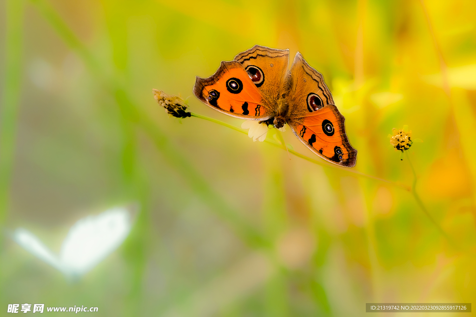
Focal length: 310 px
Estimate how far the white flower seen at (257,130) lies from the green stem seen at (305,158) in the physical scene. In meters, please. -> approx. 0.02 meters
